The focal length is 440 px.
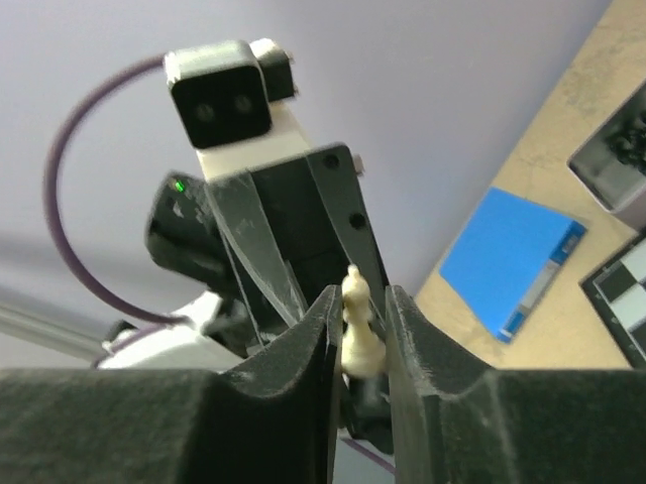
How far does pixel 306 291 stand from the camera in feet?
0.684

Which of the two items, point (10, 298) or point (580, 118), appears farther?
point (10, 298)

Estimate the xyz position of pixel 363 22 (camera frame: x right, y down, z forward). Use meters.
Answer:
(0.058, -0.304, 0.607)

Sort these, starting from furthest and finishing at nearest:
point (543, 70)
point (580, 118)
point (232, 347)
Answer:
point (543, 70)
point (580, 118)
point (232, 347)

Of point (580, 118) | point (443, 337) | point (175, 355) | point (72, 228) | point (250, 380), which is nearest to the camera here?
point (250, 380)

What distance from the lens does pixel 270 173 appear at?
0.214 m

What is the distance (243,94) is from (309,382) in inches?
6.45

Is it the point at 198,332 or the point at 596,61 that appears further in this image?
the point at 596,61

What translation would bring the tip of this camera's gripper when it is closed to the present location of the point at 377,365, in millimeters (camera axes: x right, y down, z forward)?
(5, 27, 7)

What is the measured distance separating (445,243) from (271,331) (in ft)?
1.871

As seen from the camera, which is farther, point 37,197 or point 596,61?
point 37,197

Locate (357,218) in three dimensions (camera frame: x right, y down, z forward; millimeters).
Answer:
(16, -11, 199)

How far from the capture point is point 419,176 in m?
0.689

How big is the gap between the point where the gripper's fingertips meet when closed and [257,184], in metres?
0.090

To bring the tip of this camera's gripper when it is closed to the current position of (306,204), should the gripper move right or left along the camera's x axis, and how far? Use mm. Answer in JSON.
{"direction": "left", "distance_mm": 22}

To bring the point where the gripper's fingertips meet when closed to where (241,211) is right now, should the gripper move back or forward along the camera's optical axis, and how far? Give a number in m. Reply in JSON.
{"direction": "forward", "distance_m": 0.050}

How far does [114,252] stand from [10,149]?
0.188 metres

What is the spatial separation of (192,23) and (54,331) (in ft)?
1.644

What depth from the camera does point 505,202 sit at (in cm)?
60.4

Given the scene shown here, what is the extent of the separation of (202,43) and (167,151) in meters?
0.156

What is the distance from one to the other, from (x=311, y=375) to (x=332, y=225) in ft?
0.378

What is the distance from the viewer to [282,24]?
0.603 meters

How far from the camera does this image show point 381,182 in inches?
27.13

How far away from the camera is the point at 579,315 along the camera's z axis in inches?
16.45

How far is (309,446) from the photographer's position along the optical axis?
0.276 ft

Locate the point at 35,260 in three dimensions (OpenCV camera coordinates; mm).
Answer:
(-427, 28, 697)

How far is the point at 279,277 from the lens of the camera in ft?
0.599
